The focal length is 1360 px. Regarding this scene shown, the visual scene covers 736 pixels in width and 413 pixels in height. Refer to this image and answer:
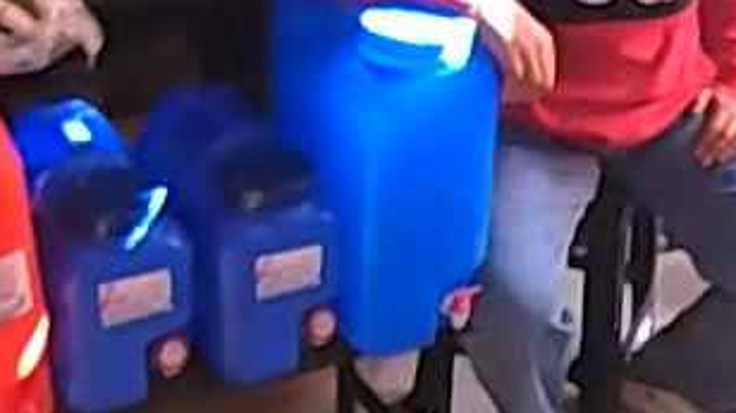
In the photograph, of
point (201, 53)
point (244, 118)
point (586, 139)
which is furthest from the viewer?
point (201, 53)

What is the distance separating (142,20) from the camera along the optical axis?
6.408 feet

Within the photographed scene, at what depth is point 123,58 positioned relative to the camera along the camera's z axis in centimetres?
196.1

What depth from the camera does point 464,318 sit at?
63.85 inches

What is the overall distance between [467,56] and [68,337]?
518 millimetres

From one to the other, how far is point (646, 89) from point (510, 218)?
28.3cm

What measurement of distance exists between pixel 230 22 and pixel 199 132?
411mm

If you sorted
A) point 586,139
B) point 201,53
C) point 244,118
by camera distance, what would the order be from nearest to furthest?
point 244,118, point 586,139, point 201,53

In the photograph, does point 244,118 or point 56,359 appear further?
point 244,118

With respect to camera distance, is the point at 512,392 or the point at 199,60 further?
the point at 199,60

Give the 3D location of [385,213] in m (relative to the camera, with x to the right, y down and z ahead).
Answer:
(0.020, 0.008, 1.514)

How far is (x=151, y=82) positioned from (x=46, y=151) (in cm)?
48.1

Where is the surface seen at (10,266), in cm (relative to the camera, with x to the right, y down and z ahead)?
(-34.5, 5.8, 132.3)

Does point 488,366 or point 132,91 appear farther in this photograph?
point 132,91

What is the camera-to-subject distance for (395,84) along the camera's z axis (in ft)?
4.684

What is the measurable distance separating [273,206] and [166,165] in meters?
0.130

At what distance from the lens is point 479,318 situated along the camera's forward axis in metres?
1.673

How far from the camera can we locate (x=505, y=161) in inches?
65.68

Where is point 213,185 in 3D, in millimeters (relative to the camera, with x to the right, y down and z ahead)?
(-171, -23, 1517)

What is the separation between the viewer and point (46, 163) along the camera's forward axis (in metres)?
1.514

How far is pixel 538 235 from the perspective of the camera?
1694mm

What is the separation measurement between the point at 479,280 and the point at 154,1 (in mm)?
669

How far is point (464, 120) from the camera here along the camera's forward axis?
58.03 inches
